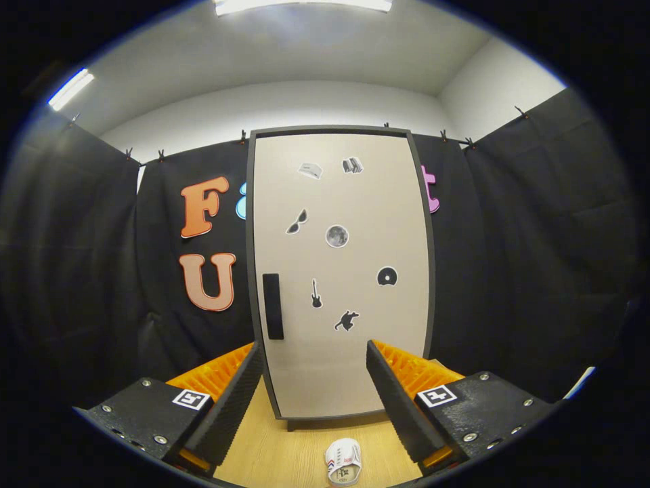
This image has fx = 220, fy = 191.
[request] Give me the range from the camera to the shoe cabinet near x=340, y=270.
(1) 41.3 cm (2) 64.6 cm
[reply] (1) 41.3 cm
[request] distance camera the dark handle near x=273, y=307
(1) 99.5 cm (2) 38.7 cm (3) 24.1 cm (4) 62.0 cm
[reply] (2) 38.7 cm
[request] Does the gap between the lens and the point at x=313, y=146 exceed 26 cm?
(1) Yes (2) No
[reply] (1) Yes
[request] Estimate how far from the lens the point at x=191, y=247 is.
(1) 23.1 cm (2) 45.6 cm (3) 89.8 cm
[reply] (3) 89.8 cm
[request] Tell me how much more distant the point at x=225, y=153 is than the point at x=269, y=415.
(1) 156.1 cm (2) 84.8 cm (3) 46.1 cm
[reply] (3) 46.1 cm
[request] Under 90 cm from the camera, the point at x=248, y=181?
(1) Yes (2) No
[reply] (1) Yes
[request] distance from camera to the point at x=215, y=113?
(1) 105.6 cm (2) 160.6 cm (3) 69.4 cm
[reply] (1) 105.6 cm
